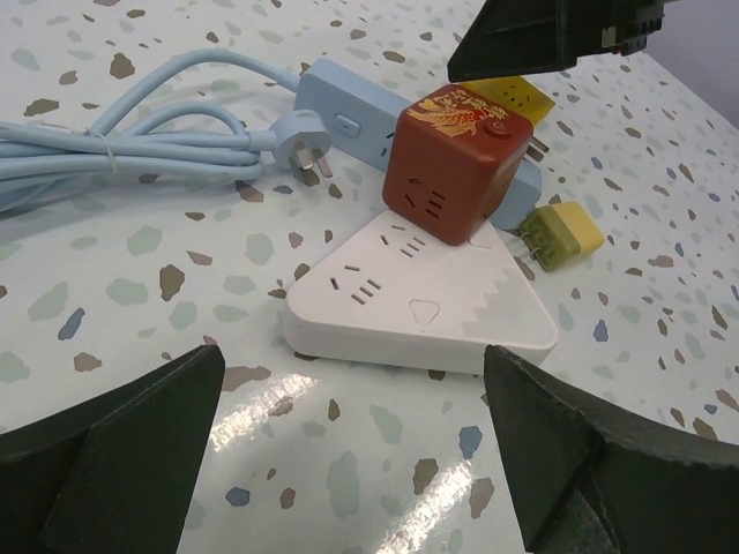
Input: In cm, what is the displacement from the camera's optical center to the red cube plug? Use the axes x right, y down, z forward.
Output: (3.9, -6.3, 20.8)
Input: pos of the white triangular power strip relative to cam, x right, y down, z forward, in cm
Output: (1.1, 0.8, 21.9)
